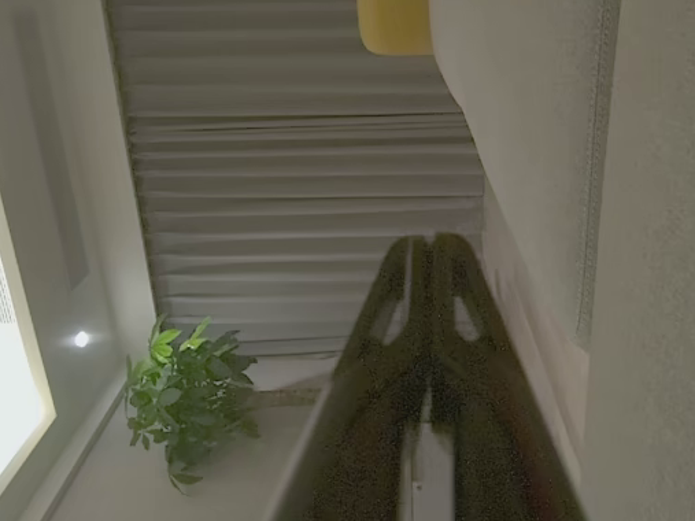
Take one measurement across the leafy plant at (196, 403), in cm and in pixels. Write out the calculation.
Real size ≈ 62.6 cm
Opposite edges: (126, 406), (251, 401)
Size in pixels = sqrt((251 - 126)^2 + (406 - 401)^2) = 125 px
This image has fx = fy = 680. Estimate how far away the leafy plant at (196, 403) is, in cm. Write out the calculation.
Depth = focal length * real size / size in pixels = 680 * 62.6 / 125 = 340.5 cm
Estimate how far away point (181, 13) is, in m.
3.589
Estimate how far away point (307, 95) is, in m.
3.750
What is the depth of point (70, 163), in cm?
375.5
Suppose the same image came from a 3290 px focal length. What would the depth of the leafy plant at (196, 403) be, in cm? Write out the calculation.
Depth = focal length * real size / size in pixels = 3290 * 62.6 / 125 = 1647.6 cm
